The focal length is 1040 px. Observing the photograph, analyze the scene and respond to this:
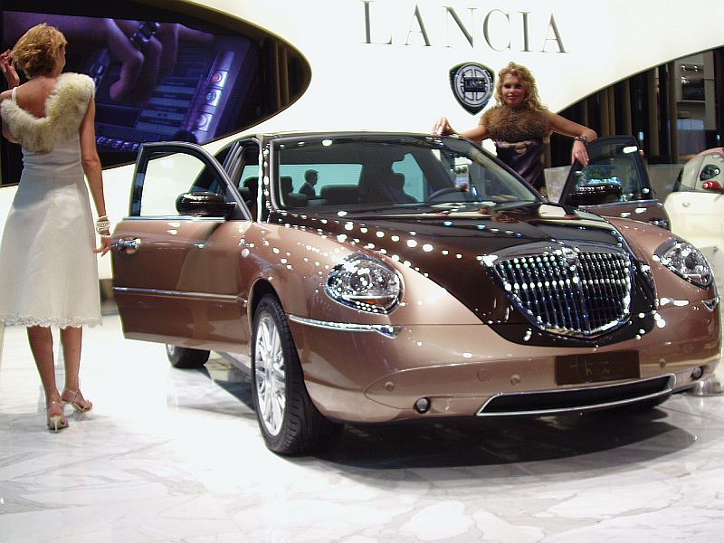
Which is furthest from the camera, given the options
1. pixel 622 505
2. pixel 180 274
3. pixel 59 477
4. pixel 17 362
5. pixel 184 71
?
pixel 184 71

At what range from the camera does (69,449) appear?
4215mm

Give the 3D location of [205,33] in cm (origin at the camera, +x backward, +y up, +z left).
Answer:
(-949, 217, 142)

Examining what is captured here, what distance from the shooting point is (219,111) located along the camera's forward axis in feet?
31.6

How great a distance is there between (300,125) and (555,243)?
647 centimetres

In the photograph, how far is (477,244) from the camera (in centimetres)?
358

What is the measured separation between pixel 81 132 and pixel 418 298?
2.02 metres

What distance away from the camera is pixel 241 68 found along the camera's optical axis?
9.69 m

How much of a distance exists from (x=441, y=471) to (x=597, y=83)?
8.27 meters

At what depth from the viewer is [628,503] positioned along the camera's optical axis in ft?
10.4

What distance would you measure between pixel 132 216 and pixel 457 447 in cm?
220

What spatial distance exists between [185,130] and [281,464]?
6193 millimetres

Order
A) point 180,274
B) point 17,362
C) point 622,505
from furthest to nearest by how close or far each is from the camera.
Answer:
point 17,362 → point 180,274 → point 622,505

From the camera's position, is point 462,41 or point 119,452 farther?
point 462,41

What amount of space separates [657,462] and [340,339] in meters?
1.21

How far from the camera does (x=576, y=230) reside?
3.82m

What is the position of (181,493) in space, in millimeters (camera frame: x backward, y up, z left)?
(-3479, -741, 602)

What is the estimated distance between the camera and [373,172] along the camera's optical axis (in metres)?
4.59

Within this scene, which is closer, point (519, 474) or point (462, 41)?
point (519, 474)

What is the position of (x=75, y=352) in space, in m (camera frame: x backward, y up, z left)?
(-4.86, -0.38, 1.33)

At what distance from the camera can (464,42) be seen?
33.9 feet

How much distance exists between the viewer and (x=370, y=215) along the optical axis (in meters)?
4.03

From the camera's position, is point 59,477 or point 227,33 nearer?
point 59,477
